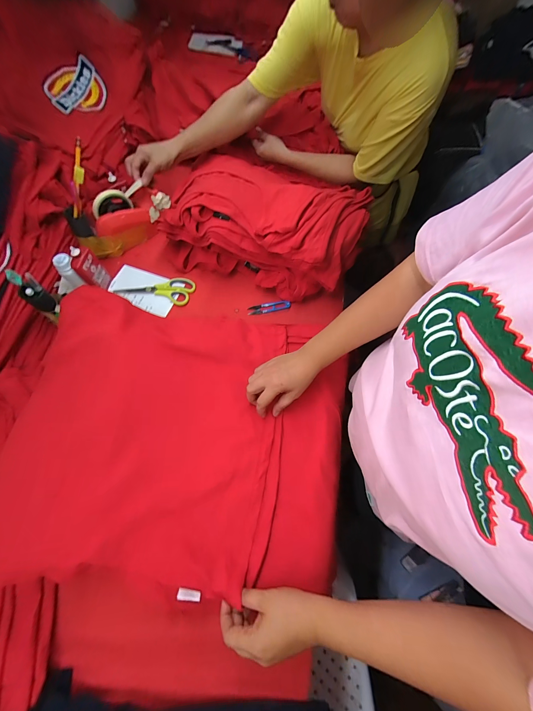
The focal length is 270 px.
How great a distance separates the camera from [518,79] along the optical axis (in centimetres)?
108.1

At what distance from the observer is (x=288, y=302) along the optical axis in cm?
65.1

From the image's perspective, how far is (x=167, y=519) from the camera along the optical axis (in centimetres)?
44.9

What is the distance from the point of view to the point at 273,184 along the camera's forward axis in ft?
2.116

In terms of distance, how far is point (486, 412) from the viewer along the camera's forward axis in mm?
206

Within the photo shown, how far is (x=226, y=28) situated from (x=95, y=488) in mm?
1599

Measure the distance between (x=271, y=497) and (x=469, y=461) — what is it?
0.361m

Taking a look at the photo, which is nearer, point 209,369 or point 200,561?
point 200,561

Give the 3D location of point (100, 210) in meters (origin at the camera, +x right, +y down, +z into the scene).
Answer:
(-0.378, -0.331, 0.619)

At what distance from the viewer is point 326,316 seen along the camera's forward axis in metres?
0.638

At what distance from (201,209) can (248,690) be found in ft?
2.804

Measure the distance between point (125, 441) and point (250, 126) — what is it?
0.844m

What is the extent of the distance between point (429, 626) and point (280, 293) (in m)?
0.592

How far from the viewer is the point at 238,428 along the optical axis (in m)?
0.521

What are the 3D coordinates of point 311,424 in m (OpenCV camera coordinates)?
(0.090, 0.136, 0.528)

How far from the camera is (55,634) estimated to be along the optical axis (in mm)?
422

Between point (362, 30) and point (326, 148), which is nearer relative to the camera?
point (362, 30)

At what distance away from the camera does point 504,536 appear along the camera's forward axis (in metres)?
0.180

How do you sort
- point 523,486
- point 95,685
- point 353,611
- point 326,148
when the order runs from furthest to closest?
point 326,148
point 95,685
point 353,611
point 523,486

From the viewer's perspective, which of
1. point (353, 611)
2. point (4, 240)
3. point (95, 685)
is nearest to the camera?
point (353, 611)

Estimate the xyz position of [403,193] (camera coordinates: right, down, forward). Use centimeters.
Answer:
(47.2, -55.9, 91.3)

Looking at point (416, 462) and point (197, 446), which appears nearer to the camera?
point (416, 462)

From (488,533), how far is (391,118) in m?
0.801
